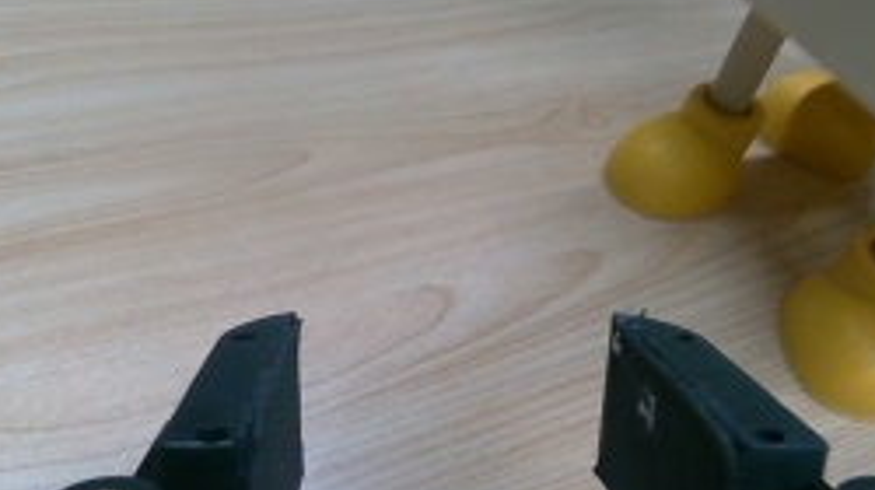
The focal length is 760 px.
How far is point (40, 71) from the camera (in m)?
0.236
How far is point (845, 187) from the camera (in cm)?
26.1
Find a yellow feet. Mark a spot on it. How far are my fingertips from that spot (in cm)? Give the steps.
Where the fingertips would meet: pixel (444, 388), depth: about 11.4 cm
Yellow feet: pixel (673, 162), depth: about 23.0 cm
Ahead = object depth - fingertip depth = 23.0 - 11.4 = 11.6 cm
Right of the fingertips: about 7.9 cm
Down from the fingertips: about -6.1 cm
Distance = sqrt(ahead^2 + right^2 + down^2) = sqrt(11.6^2 + 7.9^2 + (-6.1)^2) = 15.3 cm
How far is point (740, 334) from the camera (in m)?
0.211
